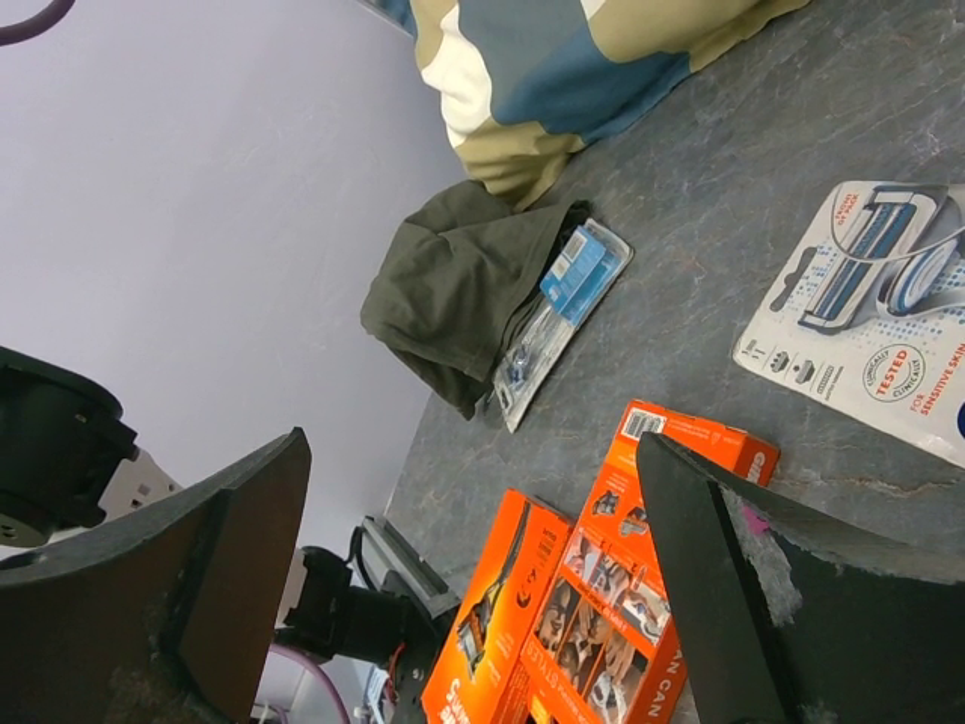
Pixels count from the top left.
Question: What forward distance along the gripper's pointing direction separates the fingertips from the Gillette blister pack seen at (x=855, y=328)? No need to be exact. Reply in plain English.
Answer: 9 cm.

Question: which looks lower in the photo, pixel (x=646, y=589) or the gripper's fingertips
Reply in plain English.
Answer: Pixel (x=646, y=589) is lower in the photo.

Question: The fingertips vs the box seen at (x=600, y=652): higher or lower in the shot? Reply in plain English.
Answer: In the shot, the fingertips appear higher than the box seen at (x=600, y=652).

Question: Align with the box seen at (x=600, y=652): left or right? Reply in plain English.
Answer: Right, I think.

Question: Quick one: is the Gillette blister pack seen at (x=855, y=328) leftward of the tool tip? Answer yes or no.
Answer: no

